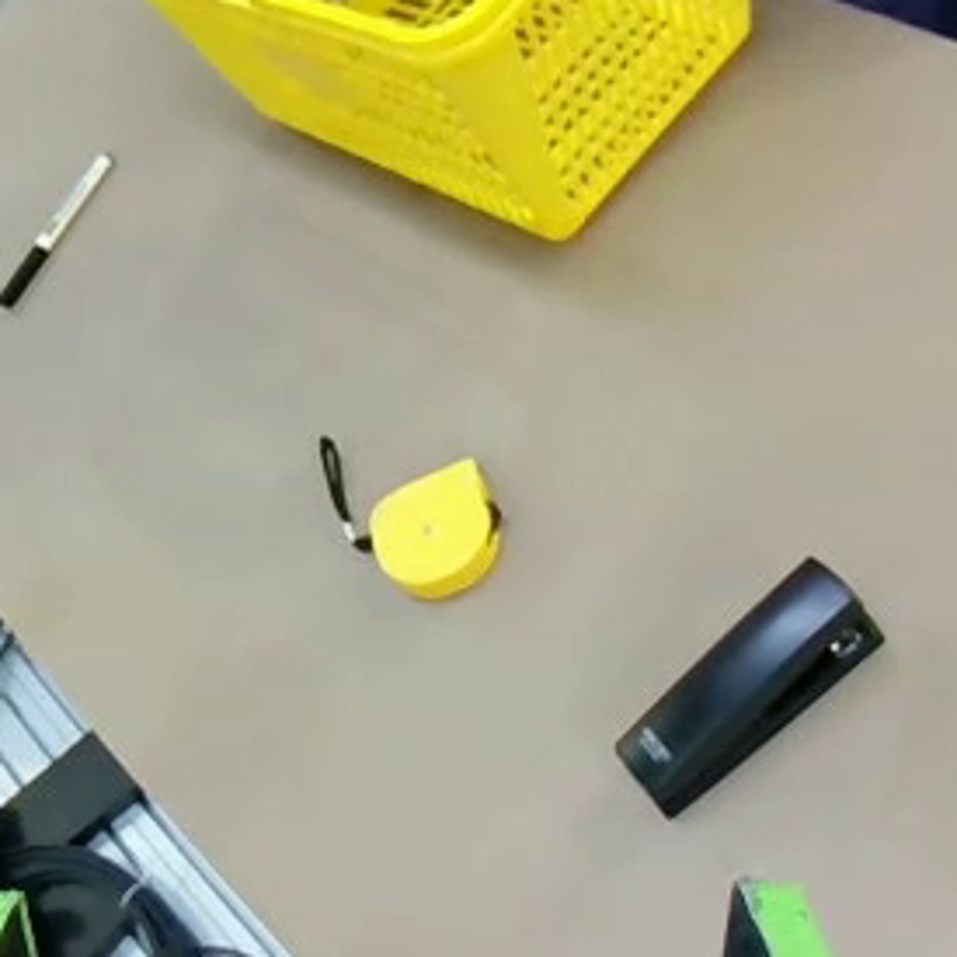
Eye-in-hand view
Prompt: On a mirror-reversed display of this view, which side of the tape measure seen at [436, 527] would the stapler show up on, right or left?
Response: left

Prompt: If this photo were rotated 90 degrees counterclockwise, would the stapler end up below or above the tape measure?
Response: above

